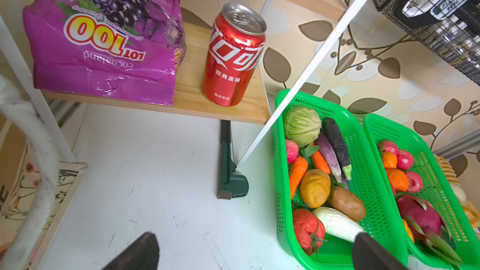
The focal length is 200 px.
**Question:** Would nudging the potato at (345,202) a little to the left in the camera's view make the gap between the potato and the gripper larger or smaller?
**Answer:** smaller

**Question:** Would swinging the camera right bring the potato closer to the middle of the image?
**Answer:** yes

